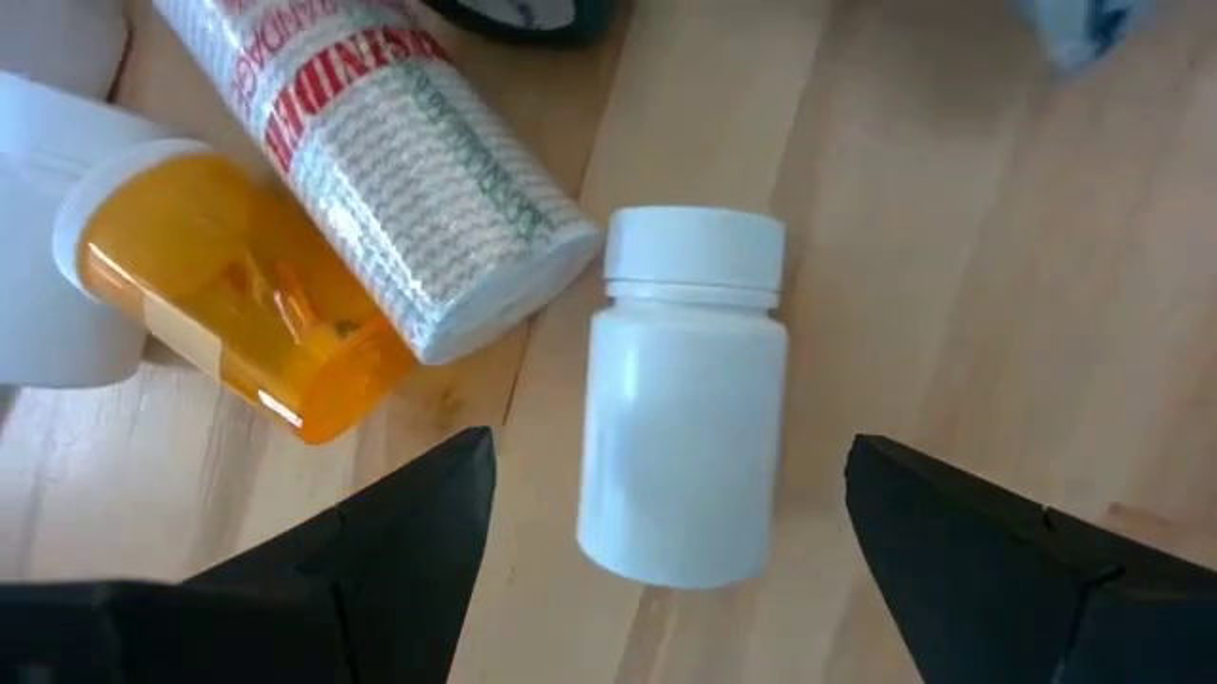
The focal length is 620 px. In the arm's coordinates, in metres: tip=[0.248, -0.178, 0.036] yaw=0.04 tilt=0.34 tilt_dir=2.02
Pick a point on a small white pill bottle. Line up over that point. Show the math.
Small white pill bottle: at (687, 360)
Where the gripper would land: (672, 447)
Offset right in the picture ≈ 0.003 m
Offset up in the picture ≈ 0.017 m
Picture right, in the arm's axes = (cos(yaw), sin(yaw)) = (cos(0.04), sin(0.04)) = (0.999, 0.040)
Picture up, in the arm's axes = (-sin(yaw), cos(yaw)) = (-0.040, 0.999)
Move = offset right · picture right + offset up · picture up = 0.003 · (0.999, 0.040) + 0.017 · (-0.040, 0.999) = (0.002, 0.017) m
Target = tip + move = (0.248, -0.178) + (0.002, 0.017) = (0.250, -0.161) m
Distance to move = √(0.002² + 0.017²) = 0.017 m
Already lined up (within 0.02 m)? 0.017 < 0.02, so yes
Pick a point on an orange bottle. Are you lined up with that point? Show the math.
Orange bottle: at (193, 246)
Where the gripper would land: (672, 447)
Offset right in the picture ≈ -0.104 m
Offset up in the picture ≈ 0.040 m
Picture right, in the arm's axes = (cos(yaw), sin(yaw)) = (cos(0.04), sin(0.04)) = (0.999, 0.040)
Picture up, in the arm's axes = (-sin(yaw), cos(yaw)) = (-0.040, 0.999)
Move = offset right · picture right + offset up · picture up = -0.104 · (0.999, 0.040) + 0.040 · (-0.040, 0.999) = (-0.105, 0.036) m
Target = tip + move = (0.248, -0.178) + (-0.105, 0.036) = (0.143, -0.142) m
Distance to move = √((-0.105)² + 0.036²) = 0.111 m
Lined up (within 0.02 m)? 0.111 ≥ 0.02, so no
